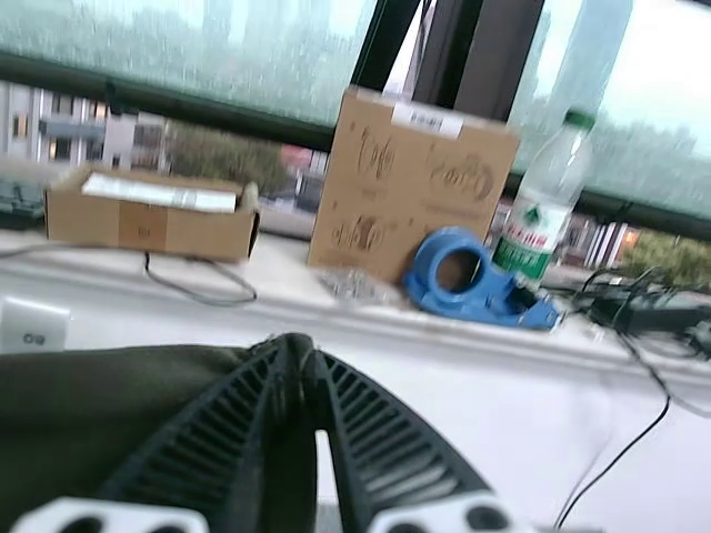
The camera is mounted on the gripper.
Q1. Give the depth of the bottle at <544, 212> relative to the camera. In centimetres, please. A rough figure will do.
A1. 54 cm

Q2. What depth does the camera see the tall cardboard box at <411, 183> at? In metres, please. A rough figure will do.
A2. 0.53 m

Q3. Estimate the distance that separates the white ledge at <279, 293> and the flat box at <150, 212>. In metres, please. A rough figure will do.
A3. 0.14 m

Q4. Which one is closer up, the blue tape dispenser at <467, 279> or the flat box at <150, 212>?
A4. The flat box

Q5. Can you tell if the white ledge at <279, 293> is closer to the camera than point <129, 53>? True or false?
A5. True

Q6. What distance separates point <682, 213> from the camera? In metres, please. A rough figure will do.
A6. 0.94 m

